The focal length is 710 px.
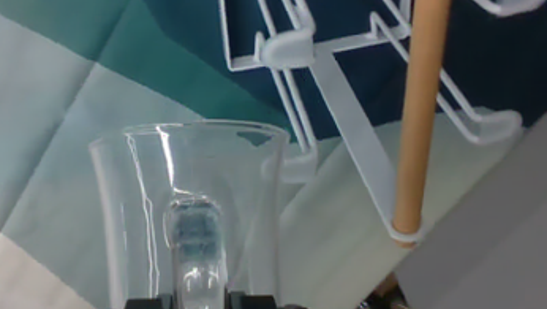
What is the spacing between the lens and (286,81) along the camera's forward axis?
53.9 cm

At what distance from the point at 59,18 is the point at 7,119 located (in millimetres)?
92

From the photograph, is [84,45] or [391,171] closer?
[391,171]

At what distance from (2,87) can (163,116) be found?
119mm

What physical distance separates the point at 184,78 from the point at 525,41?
0.877ft

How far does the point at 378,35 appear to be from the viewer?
52.8cm

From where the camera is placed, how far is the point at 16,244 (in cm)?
58.4

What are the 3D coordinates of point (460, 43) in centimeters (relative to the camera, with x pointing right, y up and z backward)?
(14.2, 8.5, -55.6)

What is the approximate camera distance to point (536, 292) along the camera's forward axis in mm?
776

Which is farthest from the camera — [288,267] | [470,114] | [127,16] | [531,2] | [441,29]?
[288,267]

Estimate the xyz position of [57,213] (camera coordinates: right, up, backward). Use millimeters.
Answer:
(-175, -48, -573)

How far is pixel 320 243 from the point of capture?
0.68 metres

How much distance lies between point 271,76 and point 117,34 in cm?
12.2

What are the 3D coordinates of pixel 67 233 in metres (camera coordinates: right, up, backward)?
(-0.172, -0.066, -0.590)

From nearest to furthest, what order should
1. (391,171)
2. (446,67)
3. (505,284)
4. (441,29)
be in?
(441,29), (391,171), (446,67), (505,284)

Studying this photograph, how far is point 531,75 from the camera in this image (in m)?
0.60

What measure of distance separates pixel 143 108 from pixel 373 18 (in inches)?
7.11

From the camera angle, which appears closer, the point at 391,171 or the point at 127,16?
the point at 391,171

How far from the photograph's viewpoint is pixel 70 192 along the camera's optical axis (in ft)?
1.84

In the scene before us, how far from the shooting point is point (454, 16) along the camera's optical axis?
537 mm

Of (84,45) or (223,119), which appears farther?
(223,119)

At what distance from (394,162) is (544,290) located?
0.866ft

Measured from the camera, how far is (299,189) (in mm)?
623
